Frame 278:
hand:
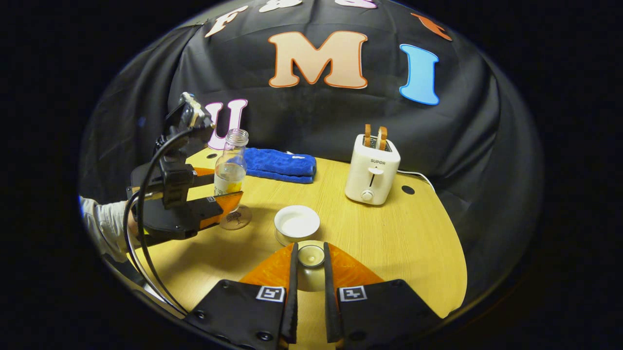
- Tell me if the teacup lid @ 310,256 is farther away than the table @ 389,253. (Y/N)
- N
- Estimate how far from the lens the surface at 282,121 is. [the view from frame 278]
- around 0.640 metres
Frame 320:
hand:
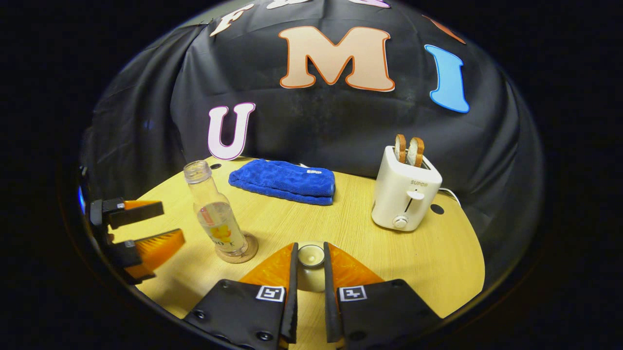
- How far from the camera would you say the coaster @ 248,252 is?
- around 0.251 metres
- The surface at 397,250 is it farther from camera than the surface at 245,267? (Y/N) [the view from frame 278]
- Y
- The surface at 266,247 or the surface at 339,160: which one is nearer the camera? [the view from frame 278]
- the surface at 266,247
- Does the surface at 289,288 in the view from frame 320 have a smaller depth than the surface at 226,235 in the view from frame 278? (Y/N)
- Y
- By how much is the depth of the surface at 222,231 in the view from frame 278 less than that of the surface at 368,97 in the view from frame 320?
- 0.116 metres
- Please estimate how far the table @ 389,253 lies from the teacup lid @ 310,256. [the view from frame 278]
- around 0.239 metres
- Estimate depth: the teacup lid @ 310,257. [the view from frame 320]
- around 0.125 metres
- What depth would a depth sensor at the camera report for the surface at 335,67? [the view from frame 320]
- around 0.380 metres
